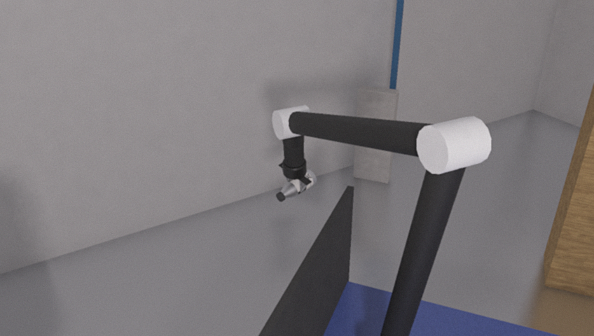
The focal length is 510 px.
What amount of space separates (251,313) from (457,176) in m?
1.85

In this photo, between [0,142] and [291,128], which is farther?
[0,142]

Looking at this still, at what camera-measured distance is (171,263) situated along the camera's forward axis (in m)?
2.86

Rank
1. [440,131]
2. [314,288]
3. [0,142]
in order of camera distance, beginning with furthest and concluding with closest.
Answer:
[0,142] → [314,288] → [440,131]

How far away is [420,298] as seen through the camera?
1.10 metres

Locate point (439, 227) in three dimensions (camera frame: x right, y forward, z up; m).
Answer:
(0.268, 0.961, -0.113)

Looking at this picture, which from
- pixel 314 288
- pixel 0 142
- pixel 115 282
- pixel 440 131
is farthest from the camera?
pixel 115 282

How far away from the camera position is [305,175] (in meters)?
1.56

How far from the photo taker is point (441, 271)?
2784 millimetres

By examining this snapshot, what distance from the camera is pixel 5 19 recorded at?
2.30m

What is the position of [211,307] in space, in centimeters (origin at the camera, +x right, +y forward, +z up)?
(-43.0, 255.9, -70.0)

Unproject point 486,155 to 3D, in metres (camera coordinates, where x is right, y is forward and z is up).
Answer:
(0.323, 0.870, 0.021)

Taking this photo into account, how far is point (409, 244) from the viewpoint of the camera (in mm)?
1019

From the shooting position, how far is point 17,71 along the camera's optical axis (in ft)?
7.92

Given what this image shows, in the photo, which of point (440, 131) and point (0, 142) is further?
point (0, 142)

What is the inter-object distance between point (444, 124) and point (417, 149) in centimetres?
6.9

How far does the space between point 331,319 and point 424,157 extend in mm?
839

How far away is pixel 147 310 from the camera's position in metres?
2.54

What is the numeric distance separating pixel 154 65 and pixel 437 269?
1.89 metres

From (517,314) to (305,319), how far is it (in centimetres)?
164.9

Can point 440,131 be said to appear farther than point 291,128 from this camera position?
No

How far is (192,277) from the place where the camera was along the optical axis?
9.037 ft

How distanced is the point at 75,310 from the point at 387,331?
1.93m
